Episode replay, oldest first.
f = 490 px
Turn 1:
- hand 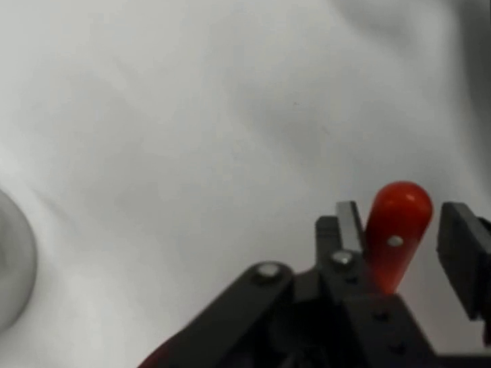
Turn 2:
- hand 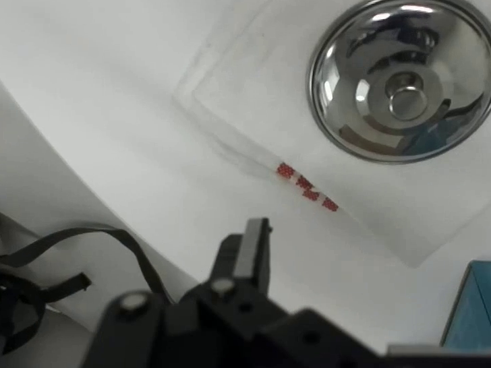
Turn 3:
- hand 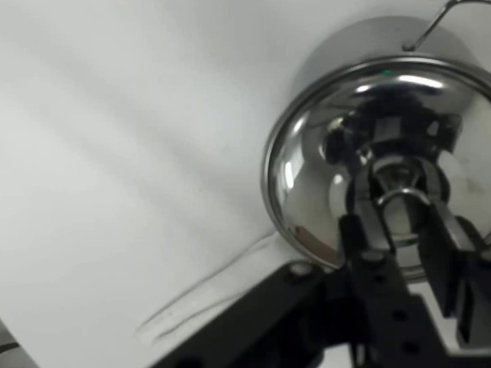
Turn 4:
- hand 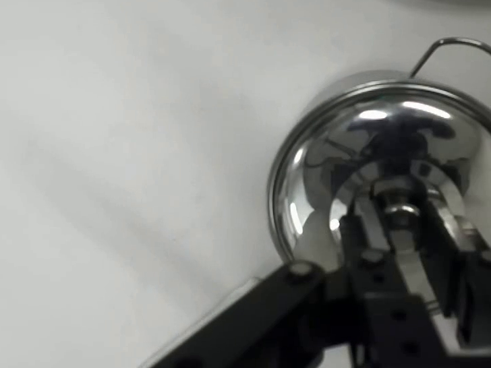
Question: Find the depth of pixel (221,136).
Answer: 24.9 cm

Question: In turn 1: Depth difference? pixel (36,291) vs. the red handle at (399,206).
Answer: 8.6 cm

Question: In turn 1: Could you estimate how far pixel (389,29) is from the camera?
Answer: 23.7 cm

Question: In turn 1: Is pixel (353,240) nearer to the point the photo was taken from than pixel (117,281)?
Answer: Yes

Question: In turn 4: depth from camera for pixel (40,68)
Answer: 25.3 cm

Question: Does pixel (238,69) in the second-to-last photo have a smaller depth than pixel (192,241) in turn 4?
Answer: Yes

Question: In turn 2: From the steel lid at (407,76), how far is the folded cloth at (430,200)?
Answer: 8.4 cm

